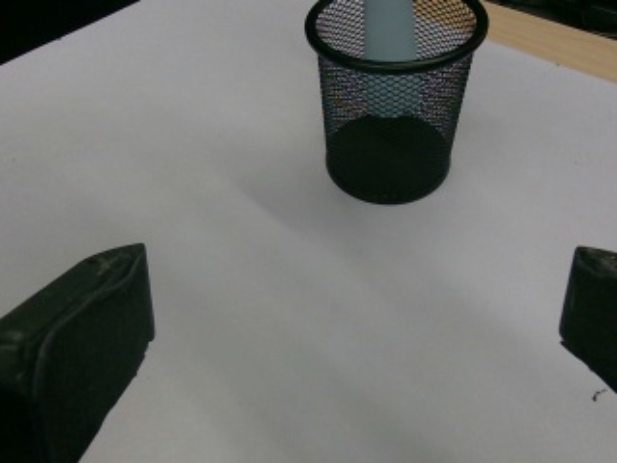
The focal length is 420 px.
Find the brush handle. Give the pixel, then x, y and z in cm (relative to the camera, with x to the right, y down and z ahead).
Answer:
(388, 24), at (4.2, -10.8, 21.6)

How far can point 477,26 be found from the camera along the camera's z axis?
0.19 m

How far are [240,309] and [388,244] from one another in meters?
0.09

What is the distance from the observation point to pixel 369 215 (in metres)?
0.26

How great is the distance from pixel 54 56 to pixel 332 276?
0.37 metres

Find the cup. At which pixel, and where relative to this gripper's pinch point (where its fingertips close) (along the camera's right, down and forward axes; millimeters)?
(388, 145), offset (32, -54, 112)

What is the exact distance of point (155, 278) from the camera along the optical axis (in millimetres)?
245

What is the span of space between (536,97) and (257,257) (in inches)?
9.41

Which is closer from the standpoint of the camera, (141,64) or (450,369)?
(450,369)

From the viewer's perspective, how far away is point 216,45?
392 mm

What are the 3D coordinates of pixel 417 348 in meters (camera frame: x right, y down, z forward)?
(0.054, 0.058, 0.205)

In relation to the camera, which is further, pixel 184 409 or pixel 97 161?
pixel 97 161

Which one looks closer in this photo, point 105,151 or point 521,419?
point 521,419

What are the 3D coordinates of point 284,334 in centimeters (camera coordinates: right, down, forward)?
(-1.2, 5.3, 21.6)

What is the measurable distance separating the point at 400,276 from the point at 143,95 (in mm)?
268

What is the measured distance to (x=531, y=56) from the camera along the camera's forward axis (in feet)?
1.11

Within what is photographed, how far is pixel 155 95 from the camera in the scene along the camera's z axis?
1.162 feet

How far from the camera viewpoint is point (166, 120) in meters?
0.33

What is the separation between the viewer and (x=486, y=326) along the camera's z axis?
0.21 meters
